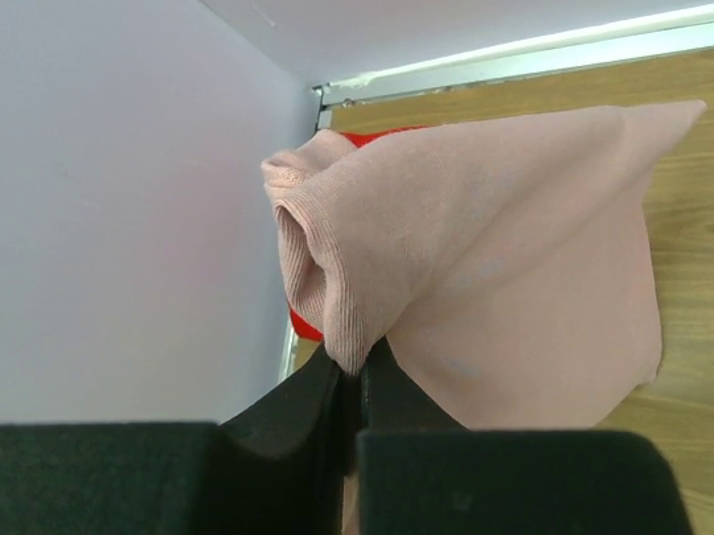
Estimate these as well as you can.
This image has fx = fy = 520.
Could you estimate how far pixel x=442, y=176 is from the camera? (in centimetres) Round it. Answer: roughly 15 cm
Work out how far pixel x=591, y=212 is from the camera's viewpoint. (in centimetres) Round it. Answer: roughly 21 cm
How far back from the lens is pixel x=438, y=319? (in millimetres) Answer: roughly 169 mm
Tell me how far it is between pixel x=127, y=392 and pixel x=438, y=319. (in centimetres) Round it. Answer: roughly 35 cm
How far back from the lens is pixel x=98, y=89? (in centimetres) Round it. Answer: roughly 41 cm
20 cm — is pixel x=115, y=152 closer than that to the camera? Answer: no
